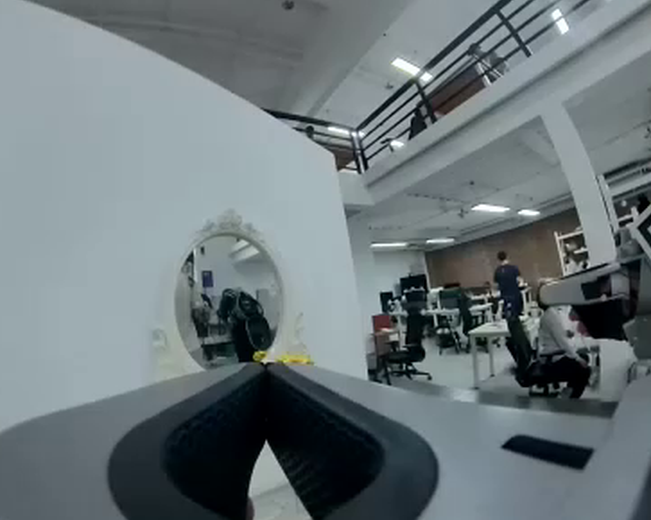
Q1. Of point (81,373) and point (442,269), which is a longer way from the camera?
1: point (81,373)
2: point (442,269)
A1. 2

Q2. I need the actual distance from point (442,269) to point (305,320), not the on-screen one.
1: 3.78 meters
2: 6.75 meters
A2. 2

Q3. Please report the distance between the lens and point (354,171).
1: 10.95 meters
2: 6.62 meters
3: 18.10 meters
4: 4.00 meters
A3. 4

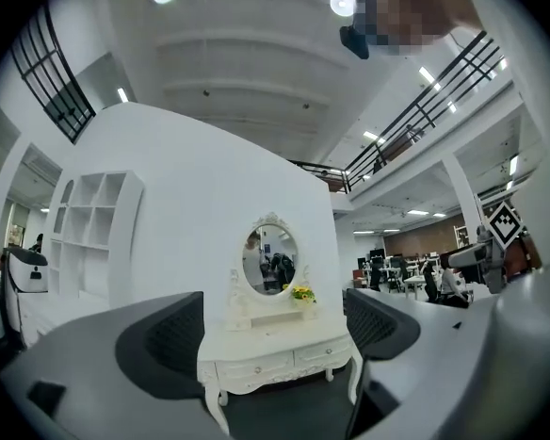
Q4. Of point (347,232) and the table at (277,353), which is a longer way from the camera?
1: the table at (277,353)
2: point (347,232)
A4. 2

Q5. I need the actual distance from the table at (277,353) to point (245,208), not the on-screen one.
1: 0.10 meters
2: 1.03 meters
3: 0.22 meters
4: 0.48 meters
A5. 2

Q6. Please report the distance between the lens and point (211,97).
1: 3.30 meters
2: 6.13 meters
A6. 1

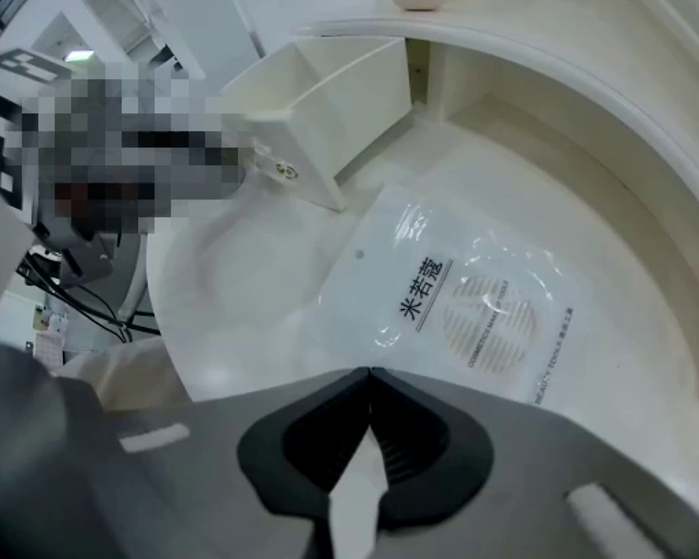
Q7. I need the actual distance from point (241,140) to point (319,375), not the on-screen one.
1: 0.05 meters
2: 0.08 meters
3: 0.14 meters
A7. 3

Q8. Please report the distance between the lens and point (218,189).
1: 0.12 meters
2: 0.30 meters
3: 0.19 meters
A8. 1

